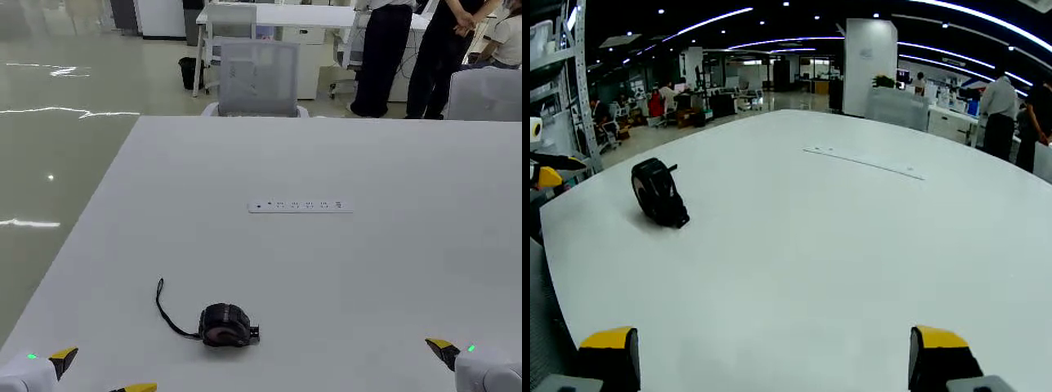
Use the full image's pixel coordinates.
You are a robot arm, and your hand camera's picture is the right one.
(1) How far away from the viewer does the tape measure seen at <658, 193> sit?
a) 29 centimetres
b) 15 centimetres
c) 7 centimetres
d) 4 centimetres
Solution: a)
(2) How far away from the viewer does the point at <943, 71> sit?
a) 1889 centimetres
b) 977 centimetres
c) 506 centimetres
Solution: c)
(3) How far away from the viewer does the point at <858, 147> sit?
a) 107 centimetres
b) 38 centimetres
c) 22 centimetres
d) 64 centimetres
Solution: d)
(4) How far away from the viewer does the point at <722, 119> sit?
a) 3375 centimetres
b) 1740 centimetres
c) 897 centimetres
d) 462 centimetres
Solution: d)
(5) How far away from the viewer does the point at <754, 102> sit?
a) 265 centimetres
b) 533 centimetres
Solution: b)
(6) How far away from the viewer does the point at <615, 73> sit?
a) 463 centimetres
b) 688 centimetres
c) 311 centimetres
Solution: a)
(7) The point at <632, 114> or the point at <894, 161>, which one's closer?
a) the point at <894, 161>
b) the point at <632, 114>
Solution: a)
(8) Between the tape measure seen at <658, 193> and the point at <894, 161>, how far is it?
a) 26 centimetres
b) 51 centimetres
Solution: b)
